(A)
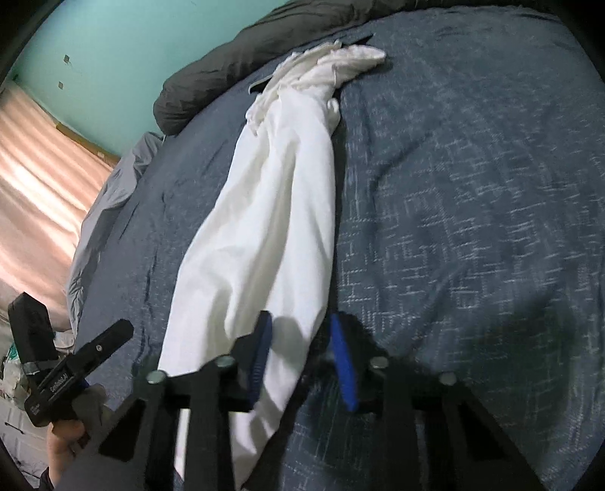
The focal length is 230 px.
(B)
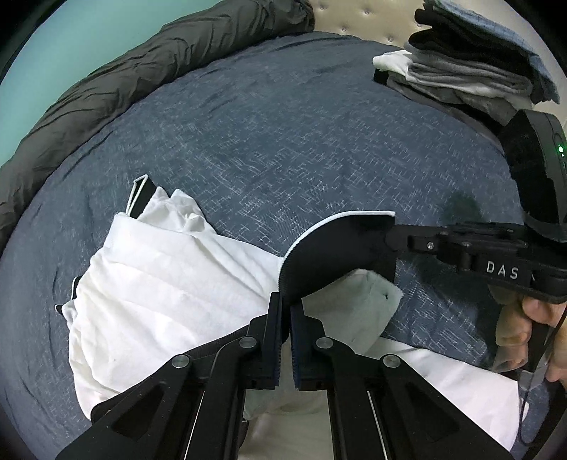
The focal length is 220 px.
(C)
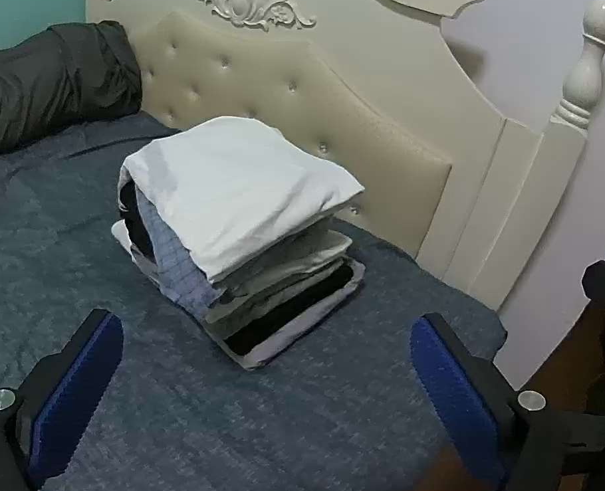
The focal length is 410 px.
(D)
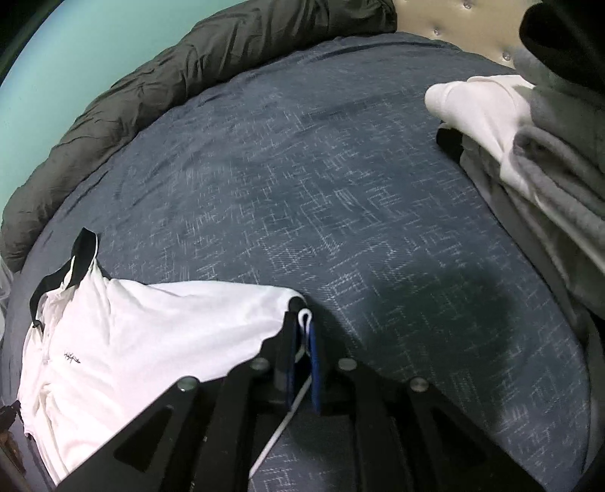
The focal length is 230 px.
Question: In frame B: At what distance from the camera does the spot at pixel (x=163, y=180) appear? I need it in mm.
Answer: 268 mm

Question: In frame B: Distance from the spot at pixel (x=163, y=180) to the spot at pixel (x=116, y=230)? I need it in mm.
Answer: 142 mm

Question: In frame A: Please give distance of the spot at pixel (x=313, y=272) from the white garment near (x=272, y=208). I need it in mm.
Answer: 53 mm

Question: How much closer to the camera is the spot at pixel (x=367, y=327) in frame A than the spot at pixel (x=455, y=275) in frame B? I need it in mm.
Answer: 62 mm

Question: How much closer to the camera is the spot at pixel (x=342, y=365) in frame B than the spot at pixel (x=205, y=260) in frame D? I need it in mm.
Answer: 118 mm

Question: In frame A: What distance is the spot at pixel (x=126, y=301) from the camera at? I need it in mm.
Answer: 364 mm

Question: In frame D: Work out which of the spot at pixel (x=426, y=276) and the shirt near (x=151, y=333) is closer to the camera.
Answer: the spot at pixel (x=426, y=276)

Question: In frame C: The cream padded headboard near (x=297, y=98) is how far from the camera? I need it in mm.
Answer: 840 mm

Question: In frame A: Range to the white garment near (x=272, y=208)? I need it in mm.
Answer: 151 mm

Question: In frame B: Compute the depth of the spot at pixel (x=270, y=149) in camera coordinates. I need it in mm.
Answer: 278 mm

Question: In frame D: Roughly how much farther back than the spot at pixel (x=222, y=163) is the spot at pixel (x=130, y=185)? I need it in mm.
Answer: 57 mm

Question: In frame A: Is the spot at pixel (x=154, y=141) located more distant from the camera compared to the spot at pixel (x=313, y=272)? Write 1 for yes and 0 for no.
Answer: 1

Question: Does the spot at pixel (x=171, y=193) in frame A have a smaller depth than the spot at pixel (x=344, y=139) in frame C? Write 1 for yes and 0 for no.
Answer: 1

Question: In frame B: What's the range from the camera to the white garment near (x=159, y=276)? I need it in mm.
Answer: 144 mm

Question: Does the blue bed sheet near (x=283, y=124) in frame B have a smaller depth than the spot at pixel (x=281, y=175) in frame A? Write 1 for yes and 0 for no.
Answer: 0

